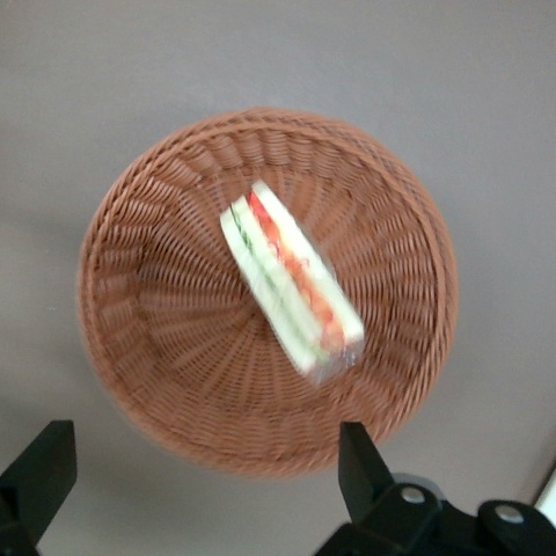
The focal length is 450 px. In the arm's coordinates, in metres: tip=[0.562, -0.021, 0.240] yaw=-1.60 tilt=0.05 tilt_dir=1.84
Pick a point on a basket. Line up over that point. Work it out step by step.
Basket: pixel (188, 356)
Spot straight below the gripper: (241, 296)
Offset right in the image ≈ -0.049 m
Offset up in the image ≈ -0.055 m
Image right, in the arm's axes = (cos(yaw), sin(yaw)) = (cos(-1.60), sin(-1.60)) = (-0.029, -1.000)
Image up, in the arm's axes = (-sin(yaw), cos(yaw)) = (1.000, -0.029)
Move = offset right × image right + offset up × image up = -0.049 × (-0.029, -1.000) + (-0.055) × (1.000, -0.029) = (-0.054, 0.051) m
Goal = tip + move = (0.562, -0.021) + (-0.054, 0.051) = (0.508, 0.030) m
Length of the move = √((-0.054)² + 0.051²) = 0.074 m
Lined up before moving (within 0.02 m)? 0.074 ≥ 0.02, so no
